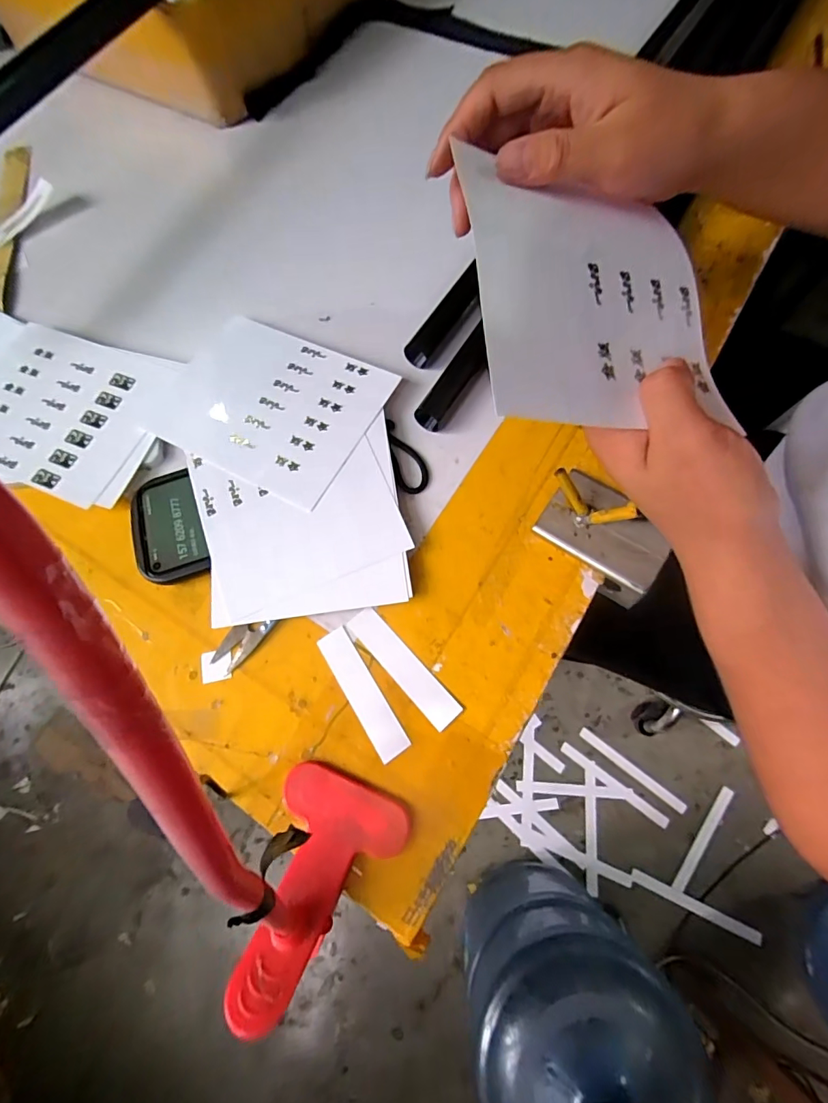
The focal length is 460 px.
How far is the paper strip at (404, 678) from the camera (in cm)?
28.7
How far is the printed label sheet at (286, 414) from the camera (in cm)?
35.0
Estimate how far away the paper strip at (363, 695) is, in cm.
28.5
